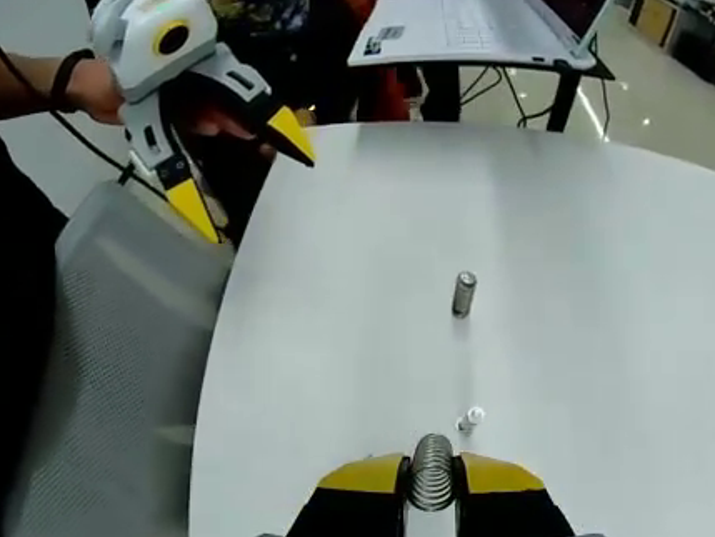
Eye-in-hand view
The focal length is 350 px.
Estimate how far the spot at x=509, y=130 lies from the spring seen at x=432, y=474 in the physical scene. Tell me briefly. roughly 18.0 inches
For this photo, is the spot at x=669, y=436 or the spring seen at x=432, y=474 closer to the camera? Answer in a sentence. It looks like the spring seen at x=432, y=474 is nearer.
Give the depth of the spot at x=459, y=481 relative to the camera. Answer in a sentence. I'd say 3.6 inches.
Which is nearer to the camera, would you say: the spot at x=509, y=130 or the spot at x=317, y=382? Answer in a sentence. The nearer one is the spot at x=317, y=382.
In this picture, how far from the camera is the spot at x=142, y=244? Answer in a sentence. The camera is 11.3 inches from the spot at x=142, y=244.
